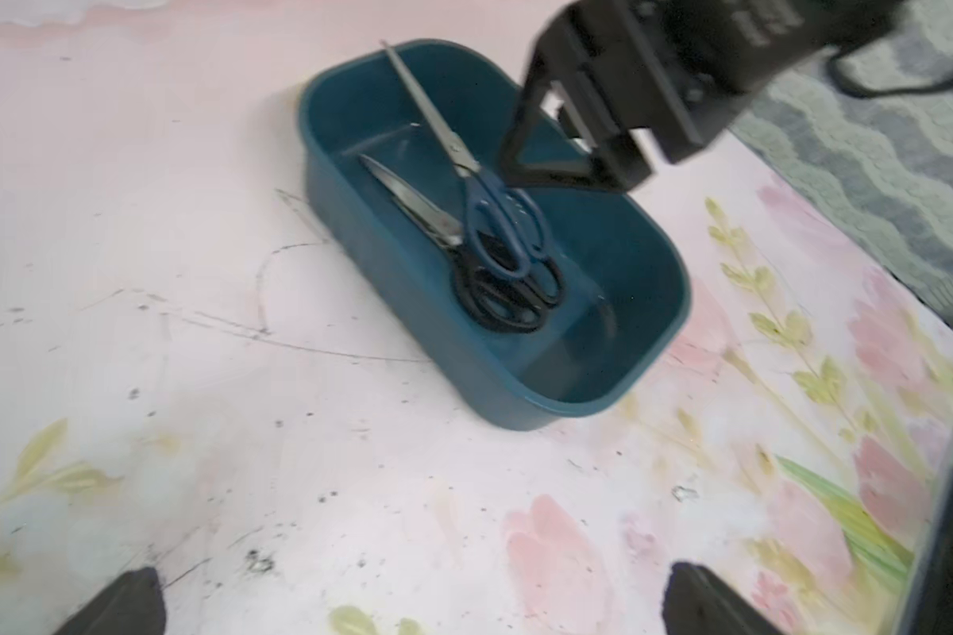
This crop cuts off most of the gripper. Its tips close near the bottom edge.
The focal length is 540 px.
fingertips → the blue storage box at column 606, row 304: 0.315 metres
